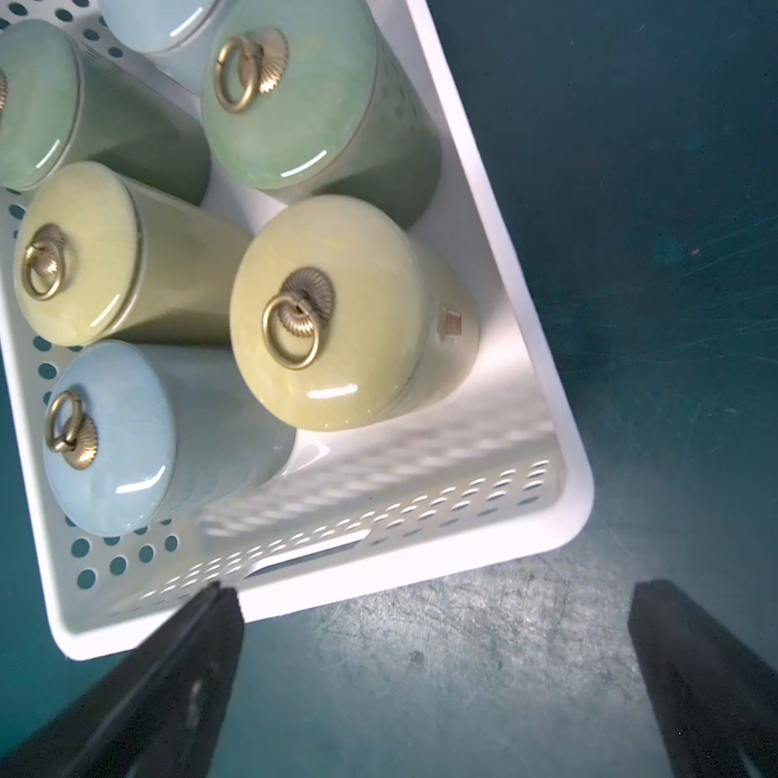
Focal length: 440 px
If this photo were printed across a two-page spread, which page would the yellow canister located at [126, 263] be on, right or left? left
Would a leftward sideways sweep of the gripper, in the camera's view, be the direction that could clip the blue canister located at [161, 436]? yes
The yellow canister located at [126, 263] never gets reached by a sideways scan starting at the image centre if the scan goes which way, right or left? right
